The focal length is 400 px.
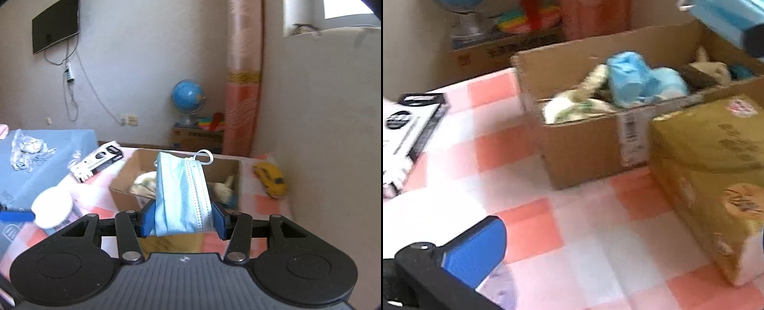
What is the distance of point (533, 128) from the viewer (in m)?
0.377

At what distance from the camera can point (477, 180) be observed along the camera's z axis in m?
0.368

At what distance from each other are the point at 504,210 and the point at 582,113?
11.2 centimetres

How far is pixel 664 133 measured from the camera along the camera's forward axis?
0.293 m

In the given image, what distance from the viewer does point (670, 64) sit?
44.7 cm

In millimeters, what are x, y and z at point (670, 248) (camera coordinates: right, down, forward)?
(71, 70, 283)

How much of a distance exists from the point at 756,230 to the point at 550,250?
0.153 m

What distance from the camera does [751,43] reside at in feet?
0.581

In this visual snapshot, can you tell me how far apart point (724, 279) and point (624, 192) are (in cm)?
11.4

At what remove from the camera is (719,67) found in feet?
1.302

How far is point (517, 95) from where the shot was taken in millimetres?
467

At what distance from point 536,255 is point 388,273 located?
0.694ft

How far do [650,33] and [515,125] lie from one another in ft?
0.592

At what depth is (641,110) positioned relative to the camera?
1.013ft

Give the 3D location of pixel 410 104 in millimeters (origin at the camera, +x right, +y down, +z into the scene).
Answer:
(-199, -56, 449)

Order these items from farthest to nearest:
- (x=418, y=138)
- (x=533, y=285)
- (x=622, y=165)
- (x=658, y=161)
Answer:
(x=418, y=138)
(x=622, y=165)
(x=658, y=161)
(x=533, y=285)

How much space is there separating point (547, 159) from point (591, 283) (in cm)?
10.7

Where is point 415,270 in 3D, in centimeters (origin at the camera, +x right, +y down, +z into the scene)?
(-3.8, 2.7, 8.6)

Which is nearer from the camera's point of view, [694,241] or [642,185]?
[694,241]

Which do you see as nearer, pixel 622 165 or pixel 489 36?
pixel 622 165

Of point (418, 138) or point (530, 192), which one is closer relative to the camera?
point (530, 192)

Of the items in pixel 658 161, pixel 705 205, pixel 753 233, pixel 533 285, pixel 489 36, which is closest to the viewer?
pixel 753 233

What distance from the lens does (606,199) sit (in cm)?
32.8
